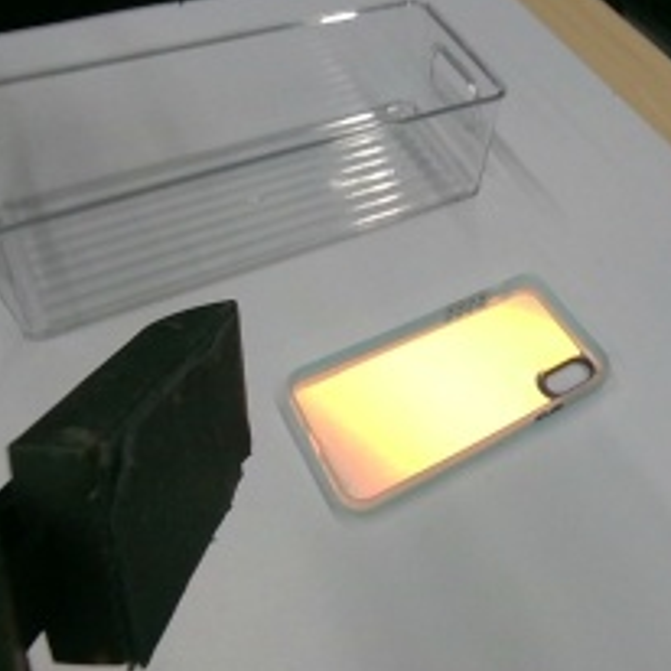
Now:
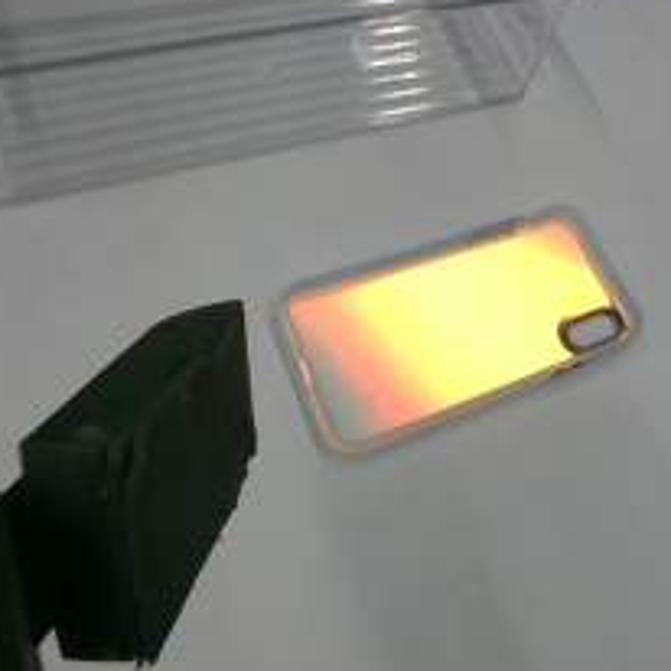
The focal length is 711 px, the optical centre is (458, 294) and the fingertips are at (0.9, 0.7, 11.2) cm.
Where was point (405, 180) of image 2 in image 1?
[384, 273]
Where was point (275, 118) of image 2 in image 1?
[266, 238]
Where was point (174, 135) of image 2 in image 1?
[180, 262]
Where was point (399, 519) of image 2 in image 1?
[411, 562]
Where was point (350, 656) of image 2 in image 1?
out of view
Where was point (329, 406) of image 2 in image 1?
[338, 470]
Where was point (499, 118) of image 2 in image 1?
[460, 212]
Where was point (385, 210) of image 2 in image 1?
[370, 300]
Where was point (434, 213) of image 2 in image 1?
[413, 297]
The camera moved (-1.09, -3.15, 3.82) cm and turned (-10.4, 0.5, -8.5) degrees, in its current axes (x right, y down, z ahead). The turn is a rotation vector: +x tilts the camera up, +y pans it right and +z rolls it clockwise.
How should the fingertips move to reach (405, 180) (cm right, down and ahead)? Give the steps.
In image 1: (384, 273)
Lens distortion: small
With the camera's turn undone = (384, 273) rotated by (10.4, -0.5, 8.5) degrees = (390, 130)
Parallax in y = 130 - 180 = -50 px
Pixels from centre = 130 - 294 = -164 px
Depth = (focal length · move down - pixels from centre · move ahead) / parallax = (711 · (-3.15) - (-164) · 3.82) / (-50) = (-2239.65 - (-626.48)) / (-50) = -1613.17 / (-50) = 32.3 cm
Right of the camera = (x - centre x) · depth / focal length = (405 - 458) · 32.3 / 711 = -2.4 cm
Down from the camera = (y - centre y) · depth / focal length = (180 - 294) · 32.3 / 711 = -5.2 cm
From the fingertips = (right, down, depth) - fingertips = (-2.4, -5.2, 32.3) - (0.9, 0.7, 11.2) = (-3.3, -5.9, 21.1) cm
If I closed now, would that point be between the fingertips? no
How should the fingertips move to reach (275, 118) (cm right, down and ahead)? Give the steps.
In image 1: (266, 238)
Lens distortion: small
With the camera's turn undone = (266, 238) rotated by (10.4, -0.5, 8.5) degrees = (273, 75)
Parallax in y = 75 - 118 = -43 px
Pixels from centre = 75 - 294 = -219 px
Depth = (focal length · move down - pixels from centre · move ahead) / parallax = (711 · (-3.15) - (-219) · 3.82) / (-43) = (-2239.65 - (-836.58)) / (-43) = -1403.07 / (-43) = 32.6 cm
Right of the camera = (x - centre x) · depth / focal length = (275 - 458) · 32.6 / 711 = -8.4 cm
Down from the camera = (y - centre y) · depth / focal length = (118 - 294) · 32.6 / 711 = -8.1 cm
From the fingertips = (right, down, depth) - fingertips = (-8.4, -8.1, 32.6) - (0.9, 0.7, 11.2) = (-9.3, -8.8, 21.4) cm
If I closed now, would that point be between the fingertips? no
